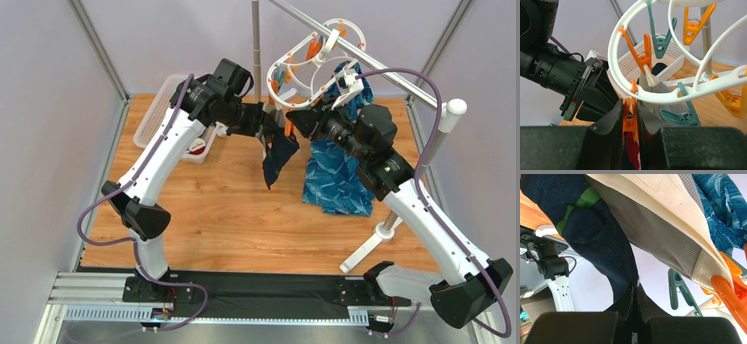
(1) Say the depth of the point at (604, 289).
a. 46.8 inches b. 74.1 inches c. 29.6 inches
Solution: c
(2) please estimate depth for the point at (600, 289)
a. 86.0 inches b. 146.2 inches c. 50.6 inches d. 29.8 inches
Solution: d
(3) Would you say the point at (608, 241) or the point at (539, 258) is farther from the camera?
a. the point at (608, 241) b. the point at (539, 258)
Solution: b
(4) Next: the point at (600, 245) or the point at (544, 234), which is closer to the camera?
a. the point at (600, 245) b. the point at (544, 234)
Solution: a
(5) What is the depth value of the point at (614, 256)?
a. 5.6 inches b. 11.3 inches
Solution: a
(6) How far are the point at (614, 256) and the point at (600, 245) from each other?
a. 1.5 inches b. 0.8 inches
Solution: b
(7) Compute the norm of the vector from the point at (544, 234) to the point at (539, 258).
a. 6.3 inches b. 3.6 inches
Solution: b
